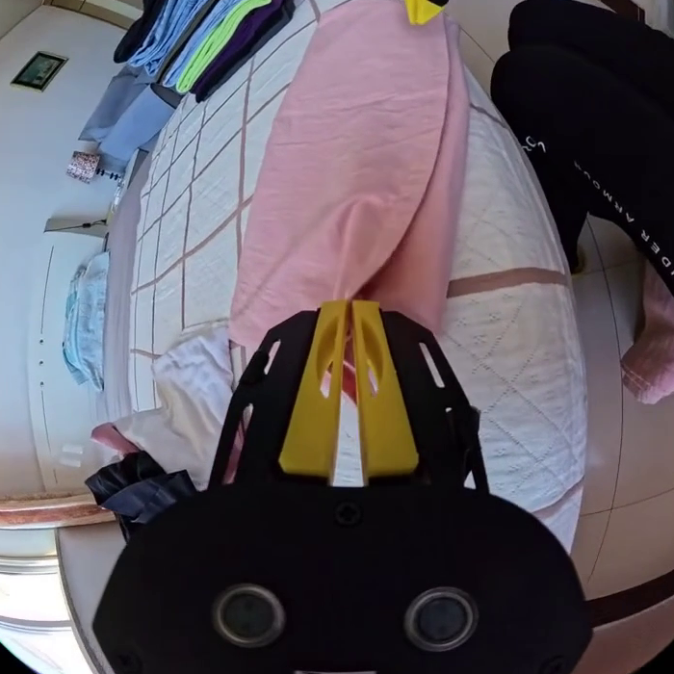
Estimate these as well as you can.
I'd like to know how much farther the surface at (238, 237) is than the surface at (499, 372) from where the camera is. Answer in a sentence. Depth-wise, the surface at (238, 237) exceeds the surface at (499, 372) by 15.7 centimeters.
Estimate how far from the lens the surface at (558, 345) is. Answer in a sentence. From the viewpoint of this photo, the surface at (558, 345) is 15.5 centimeters away.
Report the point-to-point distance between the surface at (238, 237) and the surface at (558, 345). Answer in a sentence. The distance from the surface at (238, 237) to the surface at (558, 345) is 35.4 centimeters.
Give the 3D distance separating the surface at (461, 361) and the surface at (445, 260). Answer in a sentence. Measured in 3D, the distance from the surface at (461, 361) to the surface at (445, 260) is 6.8 centimeters.
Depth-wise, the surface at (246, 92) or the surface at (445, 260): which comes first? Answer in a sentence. The surface at (246, 92) and the surface at (445, 260) differ in depth, and the closer of them is the surface at (445, 260).
